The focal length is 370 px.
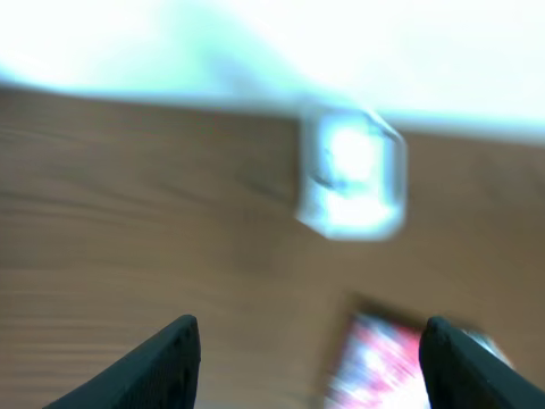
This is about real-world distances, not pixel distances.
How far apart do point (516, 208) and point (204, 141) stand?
446 millimetres

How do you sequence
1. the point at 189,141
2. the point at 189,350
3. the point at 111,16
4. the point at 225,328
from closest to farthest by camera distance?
the point at 189,350
the point at 111,16
the point at 225,328
the point at 189,141

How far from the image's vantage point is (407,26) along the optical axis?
1.146 feet

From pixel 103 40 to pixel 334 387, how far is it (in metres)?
0.410

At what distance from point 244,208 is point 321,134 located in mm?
125

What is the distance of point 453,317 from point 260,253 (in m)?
0.248

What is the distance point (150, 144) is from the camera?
0.452 meters

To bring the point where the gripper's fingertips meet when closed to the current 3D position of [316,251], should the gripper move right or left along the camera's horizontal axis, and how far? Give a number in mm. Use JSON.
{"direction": "right", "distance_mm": 44}

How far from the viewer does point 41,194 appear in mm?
413

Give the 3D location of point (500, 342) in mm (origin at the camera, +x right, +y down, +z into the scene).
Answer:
(281, 171, 427)

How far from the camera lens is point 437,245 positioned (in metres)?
0.461

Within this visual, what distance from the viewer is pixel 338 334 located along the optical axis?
40.4 centimetres

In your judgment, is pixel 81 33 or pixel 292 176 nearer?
pixel 81 33

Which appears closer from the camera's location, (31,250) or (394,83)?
(31,250)

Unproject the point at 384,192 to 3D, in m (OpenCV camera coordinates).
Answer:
(0.125, -0.013, 0.401)

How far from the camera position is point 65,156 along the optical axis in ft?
1.418

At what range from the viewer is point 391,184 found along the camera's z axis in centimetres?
48.4

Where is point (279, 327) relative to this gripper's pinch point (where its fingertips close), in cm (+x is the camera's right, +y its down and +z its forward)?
(0.0, 9.9, 30.3)

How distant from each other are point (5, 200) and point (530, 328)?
0.628 m

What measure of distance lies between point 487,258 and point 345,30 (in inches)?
13.54

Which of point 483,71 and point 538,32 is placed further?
point 483,71

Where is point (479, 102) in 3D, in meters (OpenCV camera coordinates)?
(0.277, -0.136, 0.467)

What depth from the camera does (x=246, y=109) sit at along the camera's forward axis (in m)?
0.478

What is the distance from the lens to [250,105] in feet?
1.528

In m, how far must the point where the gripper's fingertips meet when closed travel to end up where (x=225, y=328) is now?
0.316

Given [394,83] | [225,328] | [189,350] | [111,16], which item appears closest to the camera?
[189,350]

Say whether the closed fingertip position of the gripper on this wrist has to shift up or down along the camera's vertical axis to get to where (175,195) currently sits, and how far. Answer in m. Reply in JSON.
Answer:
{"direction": "up", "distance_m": 0.044}
